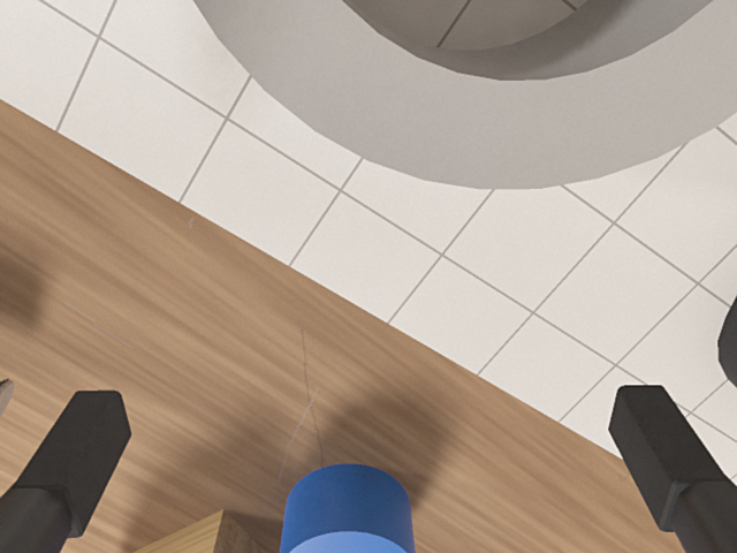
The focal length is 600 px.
State the lateral offset of the cylinder at (348, 513) with respect to the gripper tips. In millimetres, please. Positive means right.
=> -6
up/down in my cam frame to face the cylinder at (348, 513)
=> down
Would the jaws have to travel up or down in the wrist-cam image to be aimed directly at the spot at (731, 30)?
=> up
What distance is the spot at (731, 85) from the robot's fingertips? In millimetres, please.
=> 81
can u tell if the spot at (731, 30) is left or right of gripper
=> right
